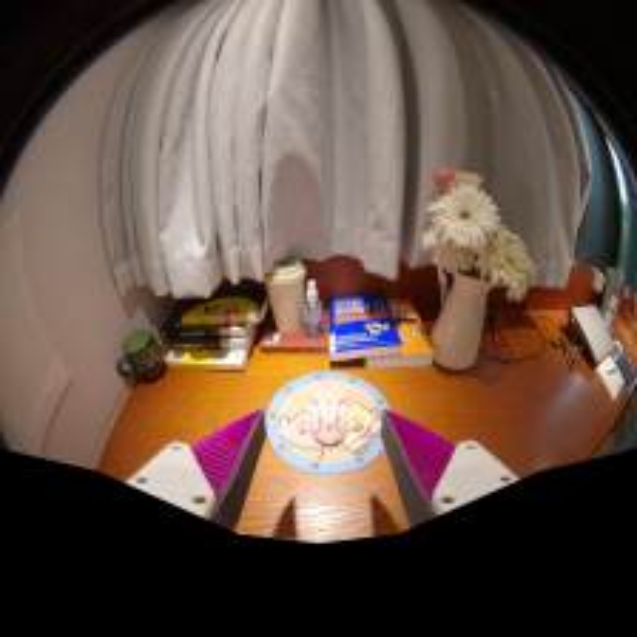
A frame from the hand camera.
Q: Is the surface at (126, 302) out past 18 cm from the camera?
A: yes
Q: What distance is the surface at (416, 456) from the camera at?
A: around 9.5 cm
Q: Which is the more distant of the surface at (237, 453) and the surface at (308, 405)?
A: the surface at (308, 405)
